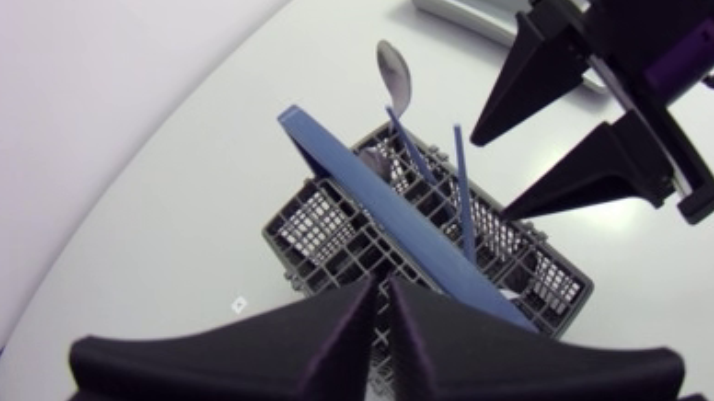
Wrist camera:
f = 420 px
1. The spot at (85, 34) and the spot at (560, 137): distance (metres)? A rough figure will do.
0.67 metres
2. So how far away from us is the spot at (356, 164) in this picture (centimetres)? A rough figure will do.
22 centimetres
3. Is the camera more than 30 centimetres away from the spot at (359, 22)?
yes
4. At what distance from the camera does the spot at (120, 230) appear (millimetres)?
577 millimetres
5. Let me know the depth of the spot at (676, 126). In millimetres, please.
135 millimetres
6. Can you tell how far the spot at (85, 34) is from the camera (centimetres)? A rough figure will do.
50 centimetres
